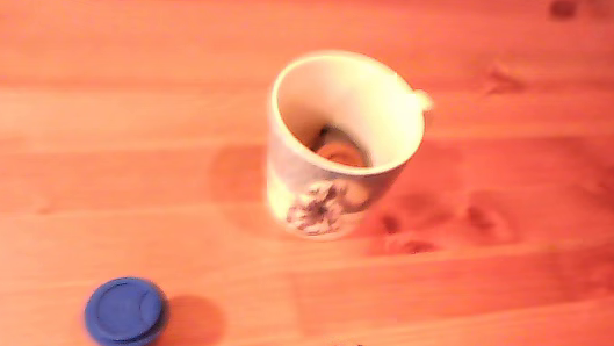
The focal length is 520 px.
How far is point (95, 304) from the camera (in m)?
0.241
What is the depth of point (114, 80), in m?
0.354
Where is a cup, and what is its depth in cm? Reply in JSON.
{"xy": [347, 92], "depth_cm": 31.4}
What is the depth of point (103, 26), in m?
0.375
